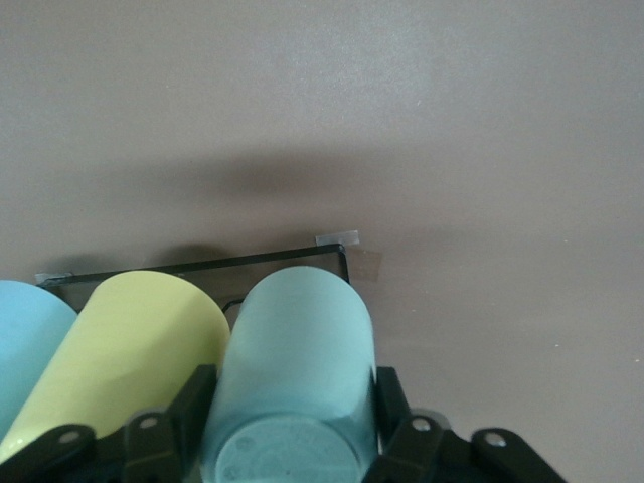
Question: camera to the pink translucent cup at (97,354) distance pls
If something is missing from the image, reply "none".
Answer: none

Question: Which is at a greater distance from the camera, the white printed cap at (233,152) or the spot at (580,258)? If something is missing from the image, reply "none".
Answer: none

